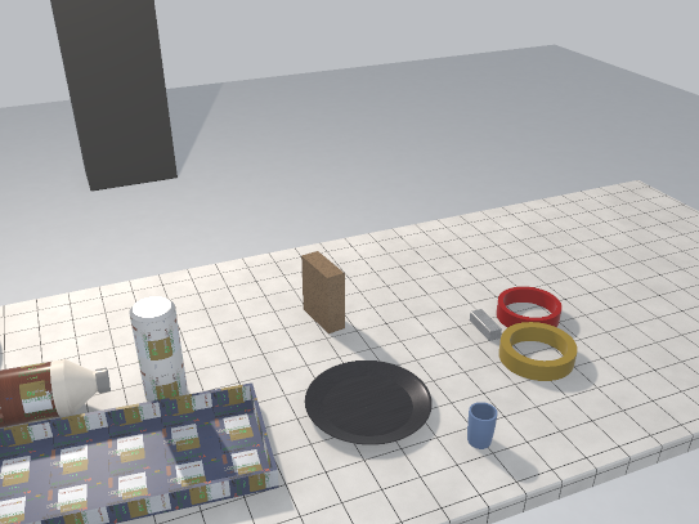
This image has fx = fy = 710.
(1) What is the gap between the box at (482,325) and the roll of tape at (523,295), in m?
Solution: 0.022
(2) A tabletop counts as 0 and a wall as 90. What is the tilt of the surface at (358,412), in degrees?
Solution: 0
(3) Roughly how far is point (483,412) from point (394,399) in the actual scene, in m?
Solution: 0.117
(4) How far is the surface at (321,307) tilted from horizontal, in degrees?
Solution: 90
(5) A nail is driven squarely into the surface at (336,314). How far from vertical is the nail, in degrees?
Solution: 90
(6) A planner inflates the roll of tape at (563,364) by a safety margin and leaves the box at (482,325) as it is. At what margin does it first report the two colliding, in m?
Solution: 0.009
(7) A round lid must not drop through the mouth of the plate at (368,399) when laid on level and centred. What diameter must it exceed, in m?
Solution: 0.155
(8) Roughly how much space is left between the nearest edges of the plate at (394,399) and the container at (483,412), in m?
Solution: 0.048
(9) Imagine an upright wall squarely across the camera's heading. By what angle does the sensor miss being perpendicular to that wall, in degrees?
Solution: 60
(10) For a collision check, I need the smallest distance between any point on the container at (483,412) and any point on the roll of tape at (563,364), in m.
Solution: 0.124
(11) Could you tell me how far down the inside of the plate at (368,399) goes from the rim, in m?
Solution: 0.009
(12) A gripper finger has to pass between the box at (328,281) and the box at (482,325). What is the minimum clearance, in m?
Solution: 0.184
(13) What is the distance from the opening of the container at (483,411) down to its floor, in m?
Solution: 0.042
